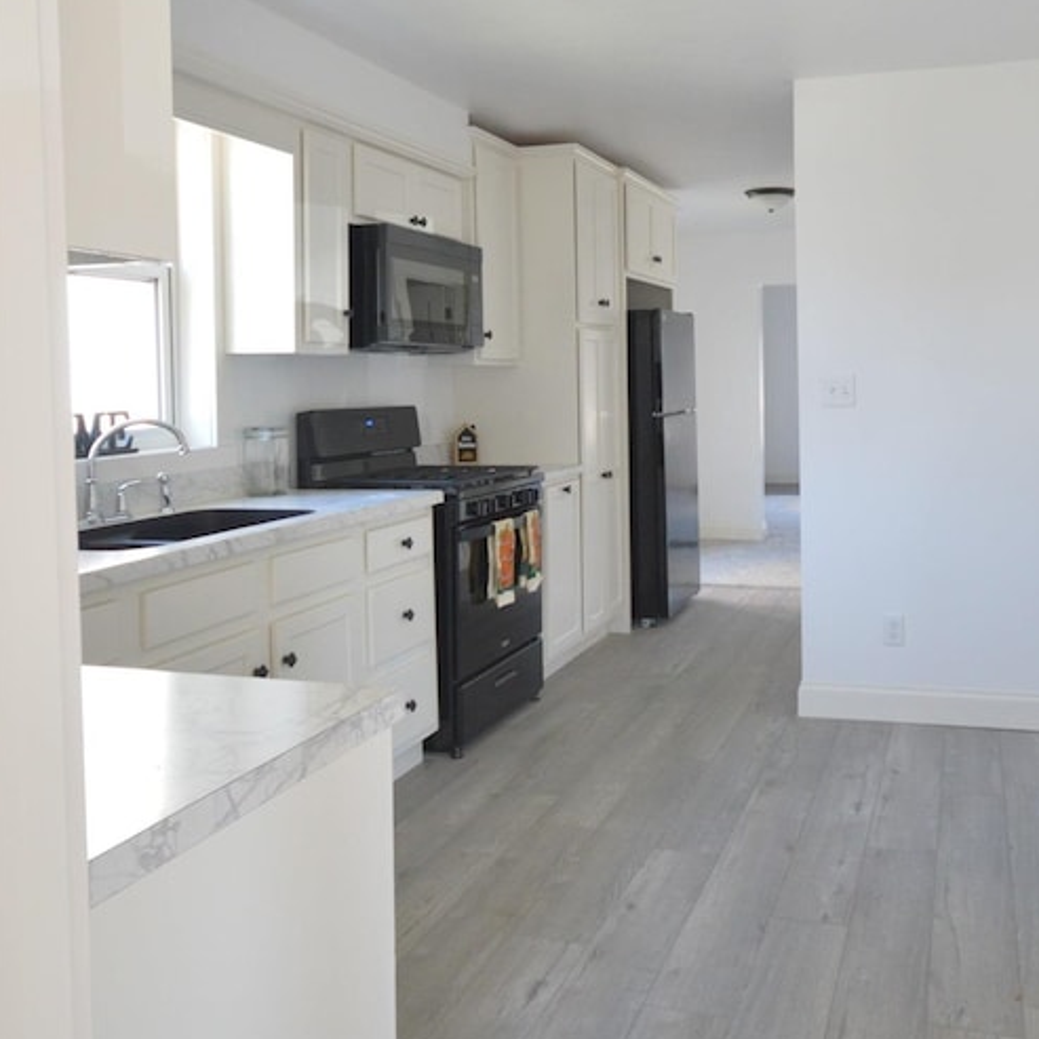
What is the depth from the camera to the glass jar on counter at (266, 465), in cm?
356.6
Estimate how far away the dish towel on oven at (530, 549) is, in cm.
420.7
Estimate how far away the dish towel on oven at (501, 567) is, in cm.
398.2
